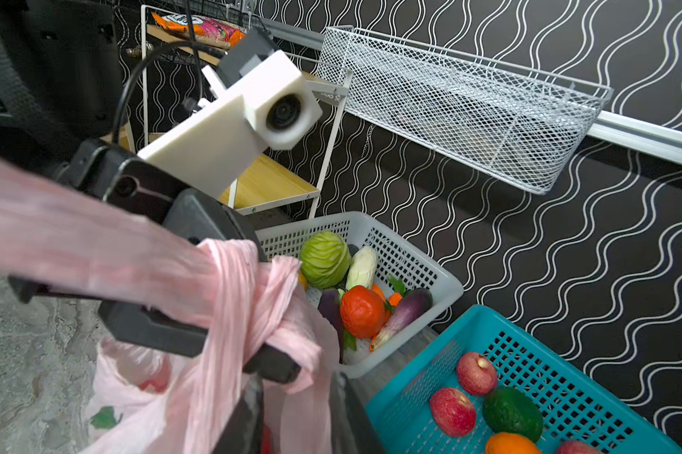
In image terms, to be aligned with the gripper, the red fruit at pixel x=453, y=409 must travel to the left.
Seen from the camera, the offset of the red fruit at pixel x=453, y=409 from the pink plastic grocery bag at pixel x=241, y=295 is 223mm to the right, 205mm down and 281mm forward.
